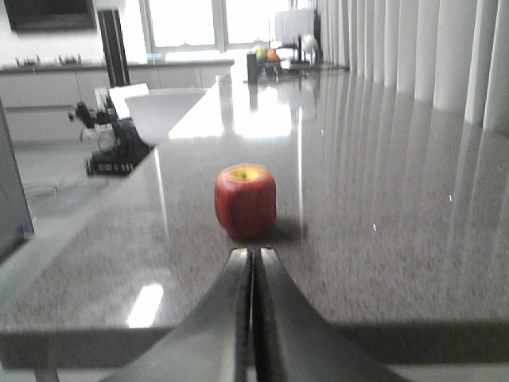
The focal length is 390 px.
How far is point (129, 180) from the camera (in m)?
0.623
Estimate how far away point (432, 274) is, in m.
0.344
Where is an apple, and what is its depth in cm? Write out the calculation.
Position in the image: (244, 186)
Edges: (244, 164), (246, 238)
Apparent size = sqrt((246 - 244)^2 + (238 - 164)^2) = 74 px
True size: about 8.3 cm
Distance = focal length * true size / apparent size = 390 * 8.3 / 74 = 43.7 cm
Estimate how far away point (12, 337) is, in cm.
31.1
